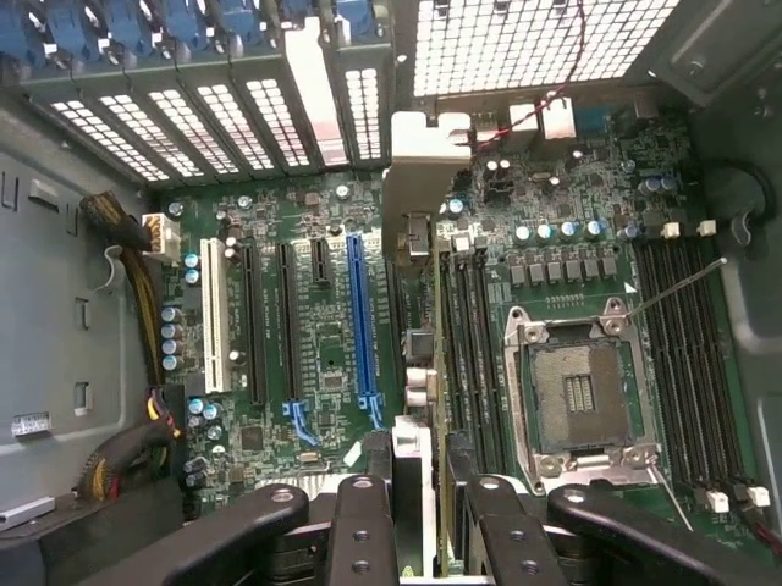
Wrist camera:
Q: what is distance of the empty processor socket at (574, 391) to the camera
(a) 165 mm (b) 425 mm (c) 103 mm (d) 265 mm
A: (d) 265 mm
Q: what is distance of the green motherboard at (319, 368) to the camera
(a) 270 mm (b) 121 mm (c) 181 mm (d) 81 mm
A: (a) 270 mm
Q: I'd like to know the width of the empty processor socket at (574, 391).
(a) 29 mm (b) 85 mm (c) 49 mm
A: (c) 49 mm
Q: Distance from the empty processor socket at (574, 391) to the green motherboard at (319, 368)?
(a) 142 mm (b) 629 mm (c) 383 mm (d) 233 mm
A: (a) 142 mm
